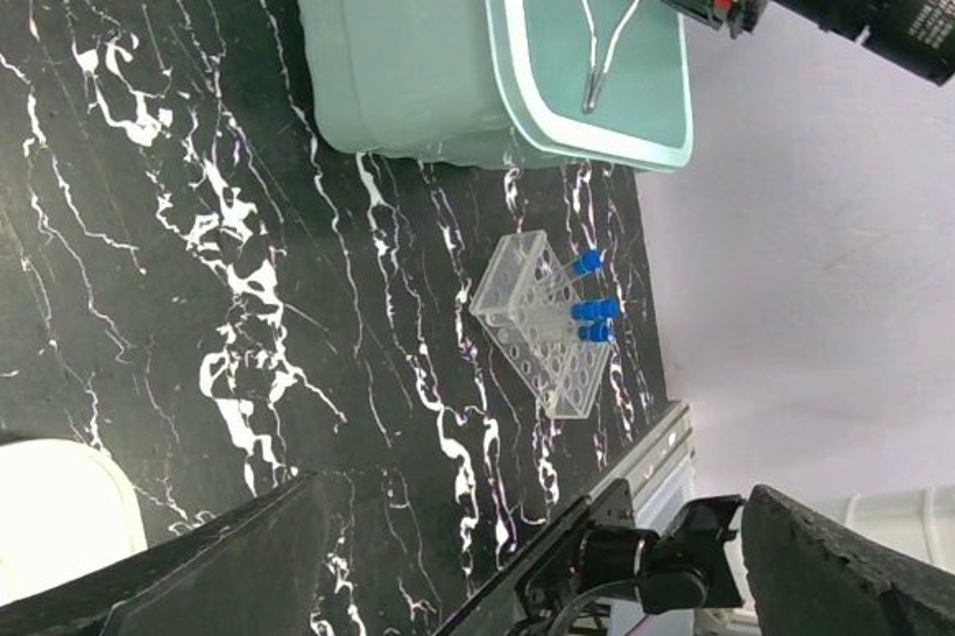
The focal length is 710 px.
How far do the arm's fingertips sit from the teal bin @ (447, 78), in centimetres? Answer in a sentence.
The gap between the jaw tips and the teal bin is about 23 cm.
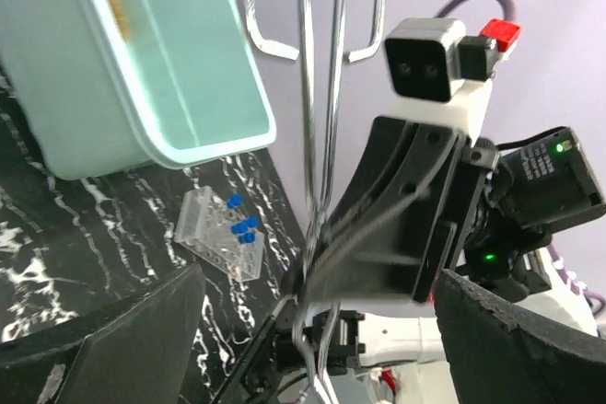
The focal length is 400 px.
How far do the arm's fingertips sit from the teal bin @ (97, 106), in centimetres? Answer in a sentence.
The gap between the jaw tips and the teal bin is about 25 cm.
